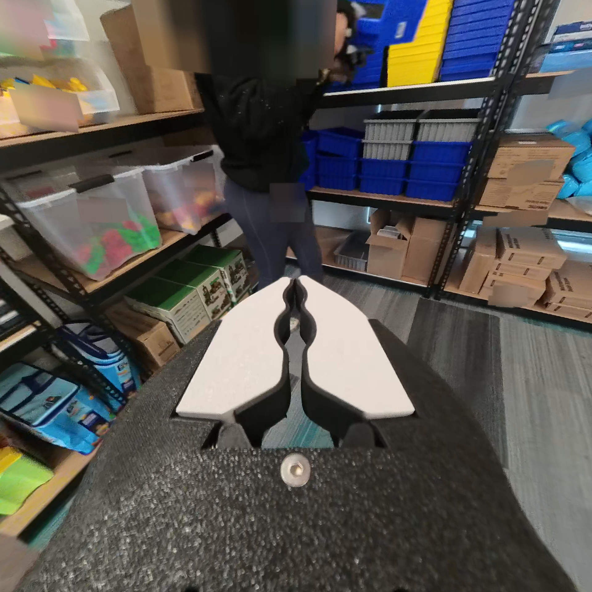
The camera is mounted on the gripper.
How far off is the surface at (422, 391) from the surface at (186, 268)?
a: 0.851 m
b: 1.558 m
b
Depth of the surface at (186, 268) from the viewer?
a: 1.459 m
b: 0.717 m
a
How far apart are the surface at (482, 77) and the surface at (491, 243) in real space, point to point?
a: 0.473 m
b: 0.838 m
b
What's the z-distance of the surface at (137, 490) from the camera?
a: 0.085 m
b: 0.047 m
b
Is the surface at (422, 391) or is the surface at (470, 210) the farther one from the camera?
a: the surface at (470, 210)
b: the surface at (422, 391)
a
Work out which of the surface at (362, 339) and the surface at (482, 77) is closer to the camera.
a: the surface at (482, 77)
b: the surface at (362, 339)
b
